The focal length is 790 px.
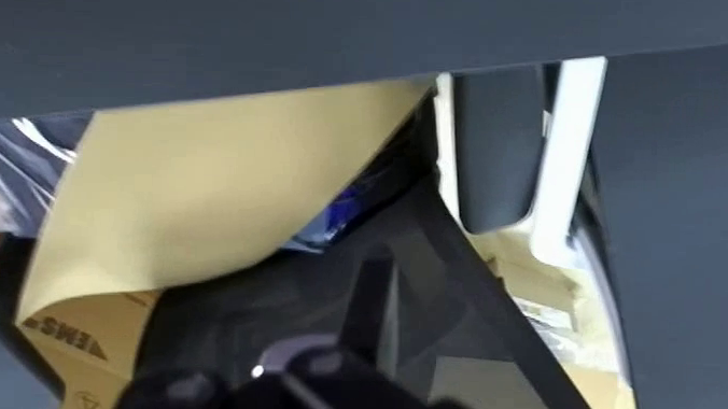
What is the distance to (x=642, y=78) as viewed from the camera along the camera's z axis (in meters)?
0.838

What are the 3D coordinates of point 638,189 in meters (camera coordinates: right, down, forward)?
(0.290, -0.015, 0.807)

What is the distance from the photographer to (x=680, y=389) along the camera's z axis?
0.773 metres

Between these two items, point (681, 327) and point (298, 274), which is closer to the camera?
point (681, 327)

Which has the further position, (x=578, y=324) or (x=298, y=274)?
(x=578, y=324)

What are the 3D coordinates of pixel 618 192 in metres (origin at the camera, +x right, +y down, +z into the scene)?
(0.267, -0.013, 0.802)

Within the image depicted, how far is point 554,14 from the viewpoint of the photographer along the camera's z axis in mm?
510

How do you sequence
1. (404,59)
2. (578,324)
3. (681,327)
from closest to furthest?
(404,59) < (681,327) < (578,324)

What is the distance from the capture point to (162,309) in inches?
39.51

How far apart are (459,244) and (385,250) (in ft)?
0.318

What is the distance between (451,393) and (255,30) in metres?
0.491

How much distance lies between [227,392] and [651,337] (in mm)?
743

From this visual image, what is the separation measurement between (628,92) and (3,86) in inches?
23.86

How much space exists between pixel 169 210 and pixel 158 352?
0.636ft

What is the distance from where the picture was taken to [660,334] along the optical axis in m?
0.782

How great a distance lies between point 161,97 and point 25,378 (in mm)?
459

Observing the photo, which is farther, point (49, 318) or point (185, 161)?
point (49, 318)

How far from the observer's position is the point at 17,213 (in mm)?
948

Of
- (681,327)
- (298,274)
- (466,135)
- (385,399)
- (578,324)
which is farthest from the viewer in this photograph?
(578,324)

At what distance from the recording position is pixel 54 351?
978 millimetres

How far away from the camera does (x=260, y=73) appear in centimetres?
50.0

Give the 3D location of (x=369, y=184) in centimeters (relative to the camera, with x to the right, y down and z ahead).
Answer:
(0.9, -2.5, 98.2)

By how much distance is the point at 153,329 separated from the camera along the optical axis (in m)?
0.989
